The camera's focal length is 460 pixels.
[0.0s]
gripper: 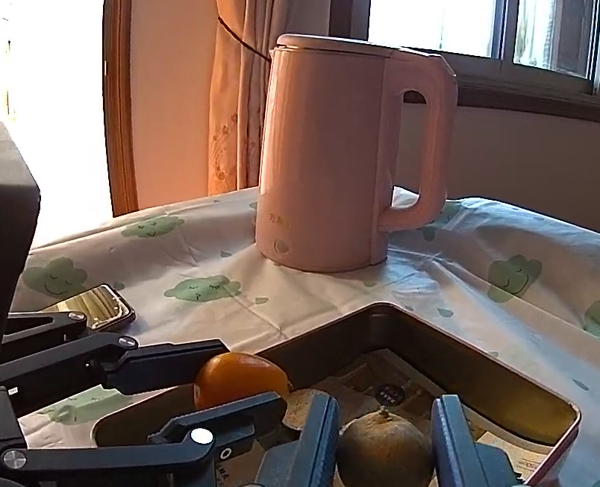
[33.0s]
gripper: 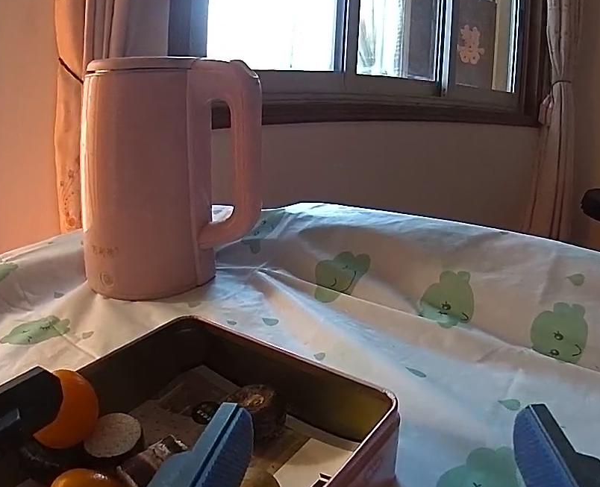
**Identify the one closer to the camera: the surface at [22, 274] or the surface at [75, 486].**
surface at [75, 486]

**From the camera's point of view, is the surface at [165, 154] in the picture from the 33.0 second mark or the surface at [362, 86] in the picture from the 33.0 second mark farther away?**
surface at [362, 86] in the picture from the 33.0 second mark

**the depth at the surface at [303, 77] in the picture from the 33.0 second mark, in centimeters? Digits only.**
134.7

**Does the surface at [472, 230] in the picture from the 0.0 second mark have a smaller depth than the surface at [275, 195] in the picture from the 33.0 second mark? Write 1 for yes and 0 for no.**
1

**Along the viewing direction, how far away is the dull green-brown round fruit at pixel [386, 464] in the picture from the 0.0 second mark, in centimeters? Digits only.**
9.9

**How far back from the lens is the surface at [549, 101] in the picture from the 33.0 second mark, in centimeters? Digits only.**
195.0

